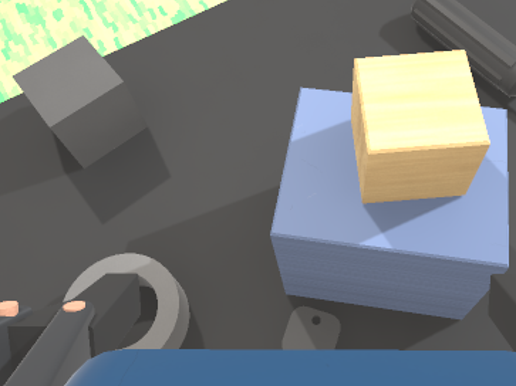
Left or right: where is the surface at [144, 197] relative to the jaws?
Looks like left.

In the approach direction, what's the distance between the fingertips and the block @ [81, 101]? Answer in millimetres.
Around 114 millimetres forward.

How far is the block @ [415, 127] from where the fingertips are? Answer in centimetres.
It's 5.6 centimetres.

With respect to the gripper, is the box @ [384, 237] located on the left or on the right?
The answer is right.

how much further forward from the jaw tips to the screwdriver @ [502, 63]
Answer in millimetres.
146 millimetres along the approach axis.

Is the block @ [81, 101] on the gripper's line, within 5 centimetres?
no

